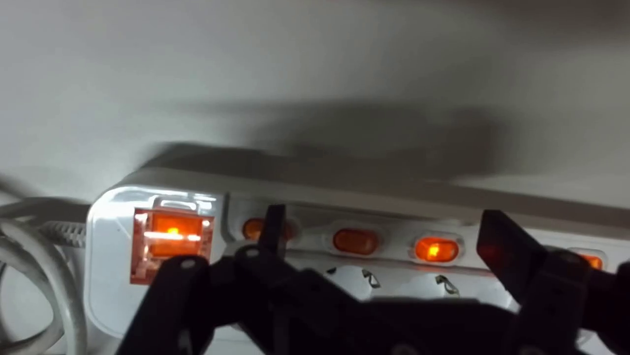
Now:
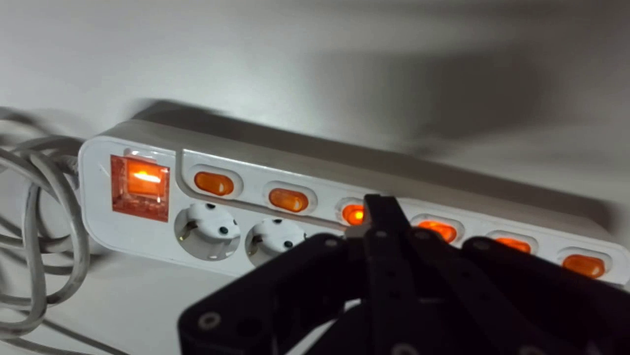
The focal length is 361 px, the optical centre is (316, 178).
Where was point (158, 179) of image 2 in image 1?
[197, 234]
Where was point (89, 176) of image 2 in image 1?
[102, 240]
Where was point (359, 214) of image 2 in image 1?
[434, 248]
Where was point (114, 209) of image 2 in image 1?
[132, 281]
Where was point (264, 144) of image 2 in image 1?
[306, 184]
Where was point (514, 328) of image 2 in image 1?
on the gripper
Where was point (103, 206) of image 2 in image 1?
[116, 280]
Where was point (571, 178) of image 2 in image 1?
[604, 191]
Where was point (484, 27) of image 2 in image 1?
[519, 52]
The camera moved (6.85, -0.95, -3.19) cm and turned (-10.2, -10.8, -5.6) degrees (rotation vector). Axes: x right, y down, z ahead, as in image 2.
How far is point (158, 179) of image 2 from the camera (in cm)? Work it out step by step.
Same point in image 1: (197, 234)
Lens distortion: small
With the camera's turn undone = (197, 234) rotated by (10.2, 10.8, 5.6) degrees = (268, 160)
Parallax in x = 268 - 158 = 110 px
Pixels from centre = 268 - 316 = -48 px
Depth = (focal length * move right - pixels from centre * move ahead) / parallax = (361 * 6.85 - (-48) * (-3.19)) / 110 = (2472.85 - 153.12) / 110 = 2319.73 / 110 = 21.1 cm
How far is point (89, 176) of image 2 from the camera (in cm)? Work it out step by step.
Same point in image 1: (102, 240)
Lens distortion: small
With the camera's turn undone = (102, 240) rotated by (10.2, 10.8, 5.6) degrees = (186, 157)
Parallax in x = 186 - 89 = 97 px
Pixels from centre = 186 - 316 = -130 px
Depth = (focal length * move right - pixels from centre * move ahead) / parallax = (361 * 6.85 - (-130) * (-3.19)) / 97 = (2472.85 - 414.7) / 97 = 2058.15 / 97 = 21.2 cm
